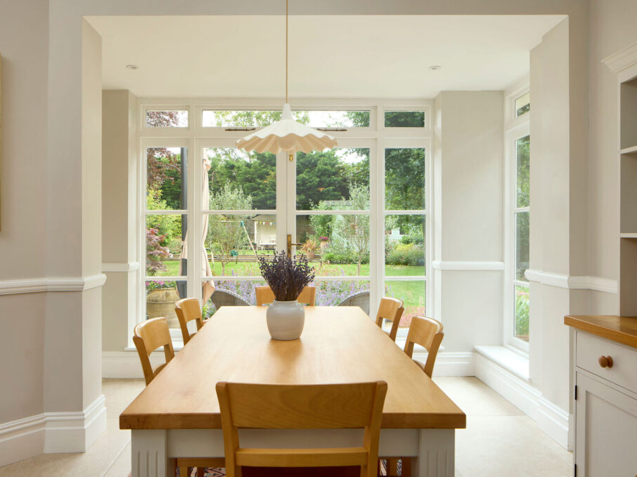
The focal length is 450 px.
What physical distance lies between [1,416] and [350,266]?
9.70ft

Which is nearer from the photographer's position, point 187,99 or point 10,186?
point 10,186

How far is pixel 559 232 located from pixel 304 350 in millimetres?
1923

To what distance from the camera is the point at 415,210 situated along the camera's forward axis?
452 centimetres

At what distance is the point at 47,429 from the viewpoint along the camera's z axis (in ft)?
9.13

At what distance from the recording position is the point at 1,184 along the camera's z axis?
2664mm

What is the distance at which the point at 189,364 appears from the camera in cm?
175

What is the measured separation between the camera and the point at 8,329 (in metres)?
2.69

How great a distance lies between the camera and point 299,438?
49.7 inches

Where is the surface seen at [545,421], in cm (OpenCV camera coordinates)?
(154, 124, 302)

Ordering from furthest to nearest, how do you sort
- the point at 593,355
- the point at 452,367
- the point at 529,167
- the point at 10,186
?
the point at 452,367 → the point at 529,167 → the point at 10,186 → the point at 593,355

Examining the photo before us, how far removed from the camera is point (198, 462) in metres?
1.39

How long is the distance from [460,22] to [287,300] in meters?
2.12

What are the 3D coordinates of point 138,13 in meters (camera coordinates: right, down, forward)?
(-1.12, -1.40, 2.81)

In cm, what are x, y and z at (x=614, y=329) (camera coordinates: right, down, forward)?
(116, 36, 174)

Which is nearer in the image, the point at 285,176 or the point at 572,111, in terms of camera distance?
the point at 572,111

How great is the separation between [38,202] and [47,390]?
1.17m

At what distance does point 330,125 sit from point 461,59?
1464 mm

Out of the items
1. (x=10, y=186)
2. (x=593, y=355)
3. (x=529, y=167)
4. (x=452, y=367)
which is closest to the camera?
(x=593, y=355)

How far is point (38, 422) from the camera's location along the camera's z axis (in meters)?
2.77

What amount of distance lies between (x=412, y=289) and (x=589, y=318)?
8.39ft

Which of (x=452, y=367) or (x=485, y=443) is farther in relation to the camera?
(x=452, y=367)

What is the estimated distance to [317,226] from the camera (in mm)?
4493
